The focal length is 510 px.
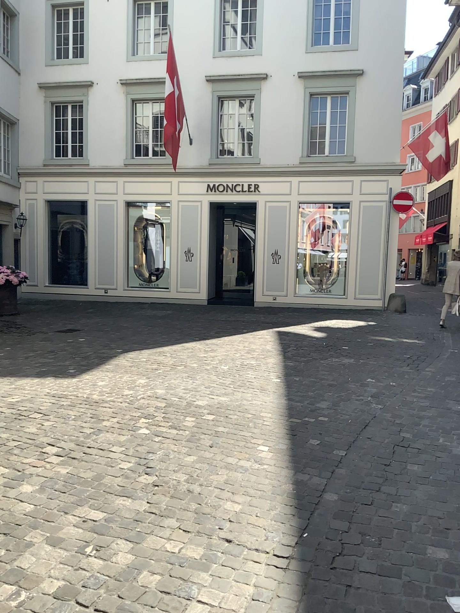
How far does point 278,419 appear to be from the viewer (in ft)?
14.2

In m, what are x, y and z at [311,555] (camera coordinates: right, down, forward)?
(0.38, 1.20, 2.44)

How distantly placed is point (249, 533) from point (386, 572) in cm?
67

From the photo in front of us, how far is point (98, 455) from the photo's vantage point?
3.46 m

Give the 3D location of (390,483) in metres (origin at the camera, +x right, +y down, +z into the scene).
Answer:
(1.00, 1.12, 3.20)

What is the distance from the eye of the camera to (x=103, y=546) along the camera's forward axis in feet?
8.04

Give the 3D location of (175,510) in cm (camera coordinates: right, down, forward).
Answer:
(-31, 112, 280)

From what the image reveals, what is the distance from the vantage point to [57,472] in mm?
3189

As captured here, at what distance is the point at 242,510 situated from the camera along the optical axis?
9.28ft

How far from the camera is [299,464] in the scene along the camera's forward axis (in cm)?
345

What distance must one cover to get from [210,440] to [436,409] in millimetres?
2254

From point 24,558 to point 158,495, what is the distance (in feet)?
2.64

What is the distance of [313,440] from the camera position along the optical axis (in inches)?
153

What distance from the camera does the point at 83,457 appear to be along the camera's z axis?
3416mm

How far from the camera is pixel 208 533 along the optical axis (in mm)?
2586
